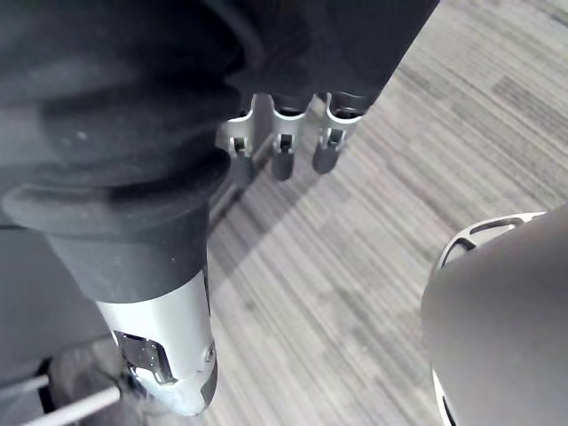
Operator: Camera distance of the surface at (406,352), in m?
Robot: 0.503 meters
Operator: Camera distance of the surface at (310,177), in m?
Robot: 0.604 meters
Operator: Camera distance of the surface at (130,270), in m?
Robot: 0.061 meters
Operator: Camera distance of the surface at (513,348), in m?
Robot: 0.111 meters
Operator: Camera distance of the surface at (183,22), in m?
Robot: 0.041 meters
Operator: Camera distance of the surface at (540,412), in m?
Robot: 0.100 meters
